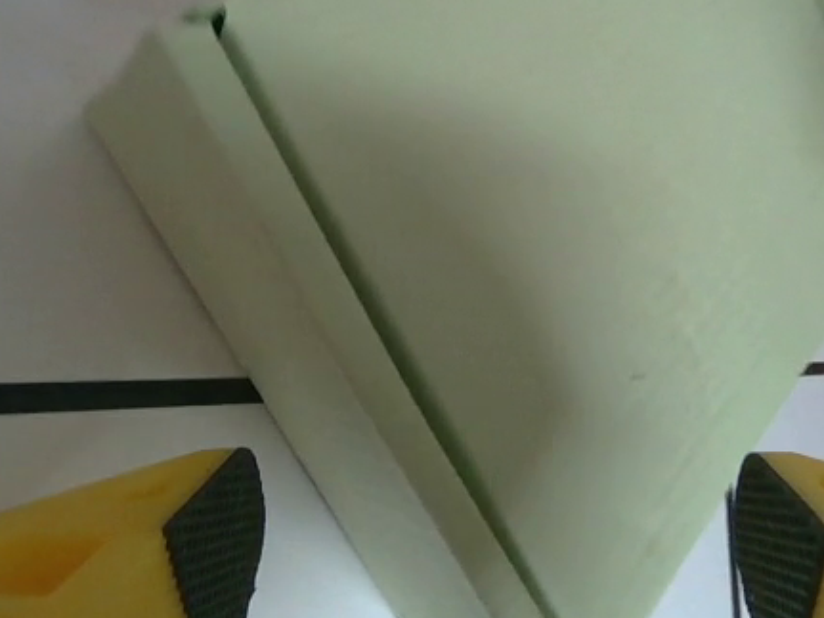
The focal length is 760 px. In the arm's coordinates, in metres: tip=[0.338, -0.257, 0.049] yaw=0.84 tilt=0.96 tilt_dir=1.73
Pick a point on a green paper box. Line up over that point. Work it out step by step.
Green paper box: at (549, 245)
Where the gripper would land: (487, 484)
Error right in the picture ≈ 0.011 m
Error up in the picture ≈ 0.033 m
Picture right, in the arm's axes = (cos(yaw), sin(yaw)) = (cos(0.84), sin(0.84)) = (0.667, 0.745)
Picture up, in the arm's axes = (-sin(yaw), cos(yaw)) = (-0.745, 0.667)
Move = error right × picture right + error up × picture up = 0.011 × (0.667, 0.745) + 0.033 × (-0.745, 0.667) = (-0.017, 0.030) m
Goal = tip + move = (0.338, -0.257) + (-0.017, 0.030) = (0.321, -0.227) m
Length of the move = √((-0.017)² + 0.030²) = 0.034 m
Lined up to begin with (within 0.02 m)? 0.034 ≥ 0.02, so no
